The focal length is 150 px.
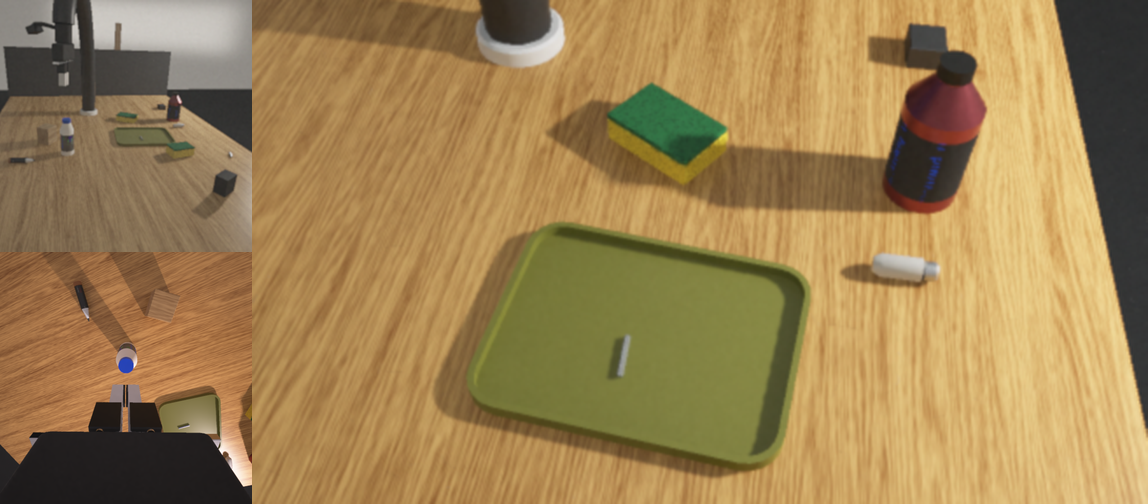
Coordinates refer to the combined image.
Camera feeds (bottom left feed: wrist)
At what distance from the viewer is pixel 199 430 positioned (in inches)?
19.89

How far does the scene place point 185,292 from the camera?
13.74 inches

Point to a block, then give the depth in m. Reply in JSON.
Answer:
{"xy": [162, 305], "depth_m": 0.302}

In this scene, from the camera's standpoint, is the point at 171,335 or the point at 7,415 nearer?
the point at 171,335

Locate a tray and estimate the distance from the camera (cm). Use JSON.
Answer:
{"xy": [192, 415], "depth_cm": 48.2}

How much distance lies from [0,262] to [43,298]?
110 mm

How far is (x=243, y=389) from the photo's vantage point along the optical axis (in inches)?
17.49

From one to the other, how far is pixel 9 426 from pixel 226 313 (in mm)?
754

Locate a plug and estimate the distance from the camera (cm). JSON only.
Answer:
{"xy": [229, 461], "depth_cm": 53.8}

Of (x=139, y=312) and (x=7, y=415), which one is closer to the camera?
(x=139, y=312)

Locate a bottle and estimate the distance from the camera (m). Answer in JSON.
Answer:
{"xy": [126, 357], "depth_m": 0.290}

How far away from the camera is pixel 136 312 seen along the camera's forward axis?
0.369 m

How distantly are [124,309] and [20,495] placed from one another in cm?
37.8

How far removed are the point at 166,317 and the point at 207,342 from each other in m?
0.157

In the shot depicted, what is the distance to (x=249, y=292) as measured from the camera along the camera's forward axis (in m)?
0.346

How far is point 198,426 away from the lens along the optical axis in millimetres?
500

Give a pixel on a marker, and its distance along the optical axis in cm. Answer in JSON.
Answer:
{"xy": [82, 298], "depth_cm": 34.4}

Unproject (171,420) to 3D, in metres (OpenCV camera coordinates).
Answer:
(0.150, 0.143, 0.494)

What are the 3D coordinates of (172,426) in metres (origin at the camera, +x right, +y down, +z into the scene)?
(0.158, 0.165, 0.503)

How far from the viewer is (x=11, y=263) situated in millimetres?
337

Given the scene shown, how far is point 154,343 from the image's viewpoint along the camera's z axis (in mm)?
398

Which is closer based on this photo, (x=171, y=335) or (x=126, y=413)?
(x=171, y=335)
